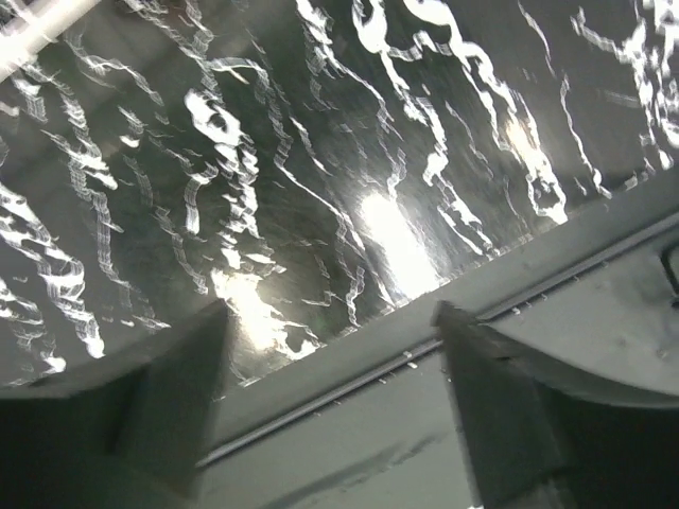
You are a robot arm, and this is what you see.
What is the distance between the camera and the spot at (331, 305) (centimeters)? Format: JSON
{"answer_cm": 30.5}
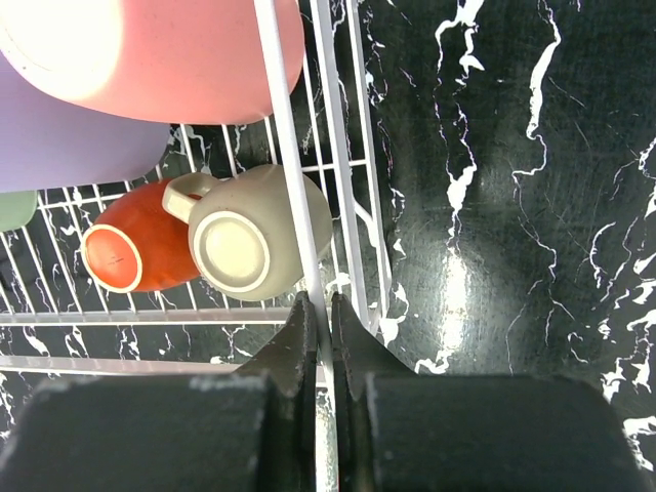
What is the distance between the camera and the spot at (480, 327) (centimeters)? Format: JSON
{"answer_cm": 26.7}
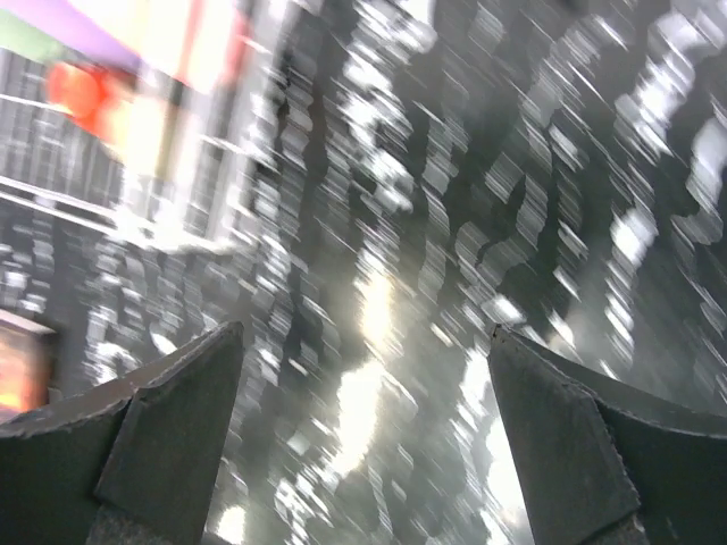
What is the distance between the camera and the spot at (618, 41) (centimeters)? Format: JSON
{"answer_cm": 31.3}
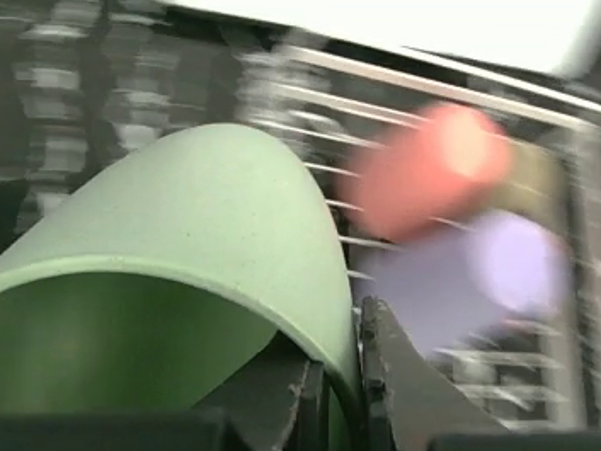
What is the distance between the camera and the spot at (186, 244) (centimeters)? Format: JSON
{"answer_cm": 10.1}
